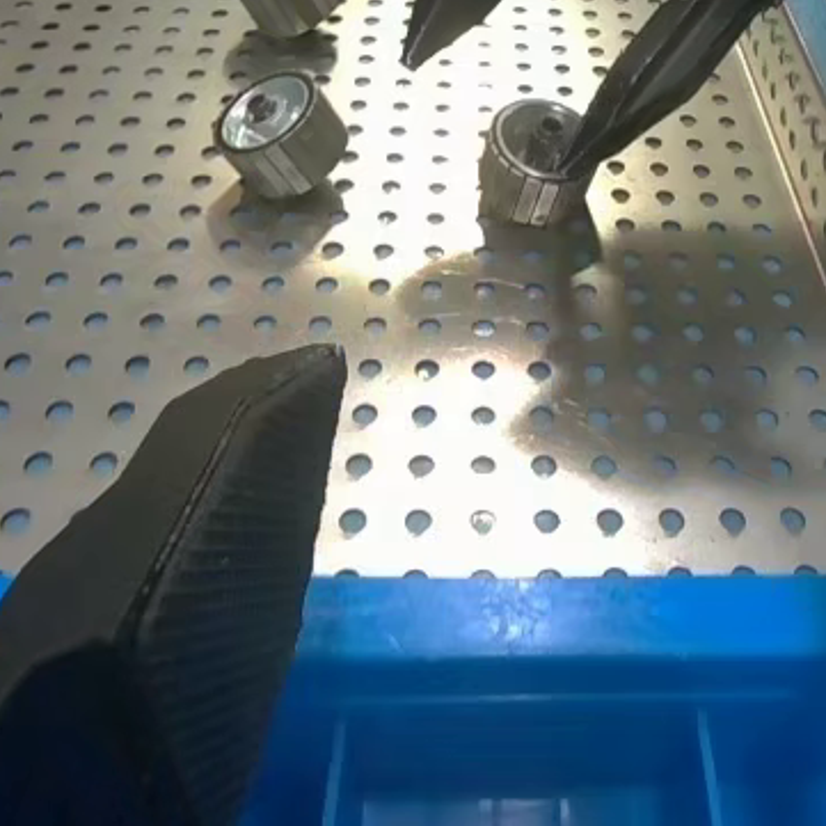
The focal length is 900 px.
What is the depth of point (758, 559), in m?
0.207
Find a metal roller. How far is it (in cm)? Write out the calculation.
Position in the image: (280, 131)
Edge pixels: (246, 89), (317, 184)
Size in pixels = √((317 - 246)² + (184 - 89)²) = 119 px
Real size ≈ 3.8 cm
Depth = focal length × real size / size in pixels = 900 × 3.8 / 119 = 28.7 cm
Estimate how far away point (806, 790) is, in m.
0.163
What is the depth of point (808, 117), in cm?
30.1
